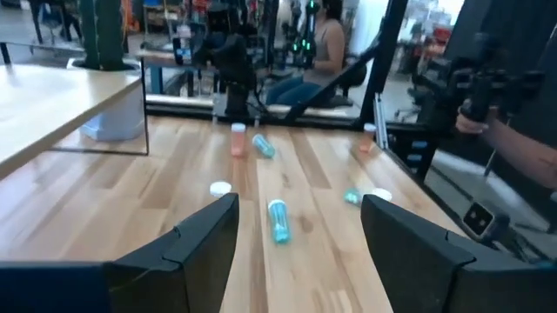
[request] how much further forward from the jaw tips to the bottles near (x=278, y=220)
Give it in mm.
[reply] 240 millimetres
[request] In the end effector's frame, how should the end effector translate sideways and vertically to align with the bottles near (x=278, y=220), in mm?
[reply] 13 millimetres to the left and 157 millimetres down
